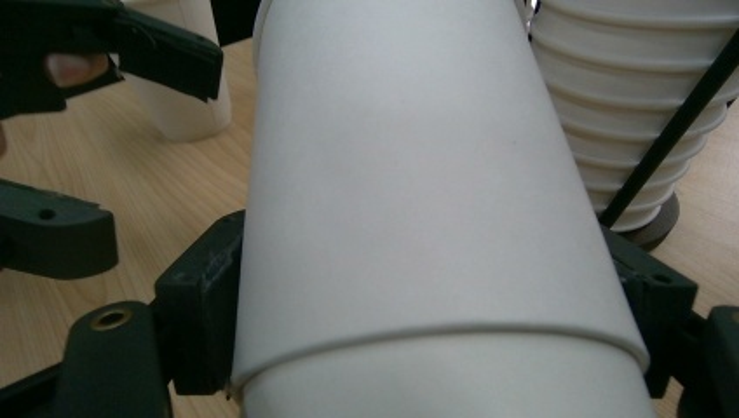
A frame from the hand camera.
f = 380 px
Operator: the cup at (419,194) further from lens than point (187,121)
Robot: no
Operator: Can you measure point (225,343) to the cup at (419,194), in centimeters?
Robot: It's about 4.5 cm.
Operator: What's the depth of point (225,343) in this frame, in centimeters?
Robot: About 7.0 cm.
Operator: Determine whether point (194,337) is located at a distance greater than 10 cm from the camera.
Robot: no
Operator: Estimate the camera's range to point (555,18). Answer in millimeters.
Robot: 154 mm, roughly.
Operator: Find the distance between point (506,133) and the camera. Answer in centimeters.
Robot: 6.2 cm.
